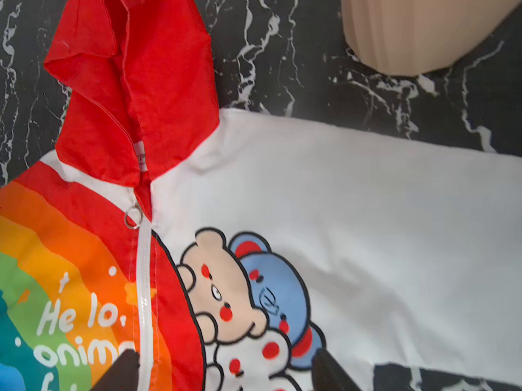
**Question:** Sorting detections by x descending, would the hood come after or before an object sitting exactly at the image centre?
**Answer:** after

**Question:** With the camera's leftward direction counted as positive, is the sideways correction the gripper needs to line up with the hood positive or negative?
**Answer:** positive

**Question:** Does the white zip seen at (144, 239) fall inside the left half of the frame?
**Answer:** yes

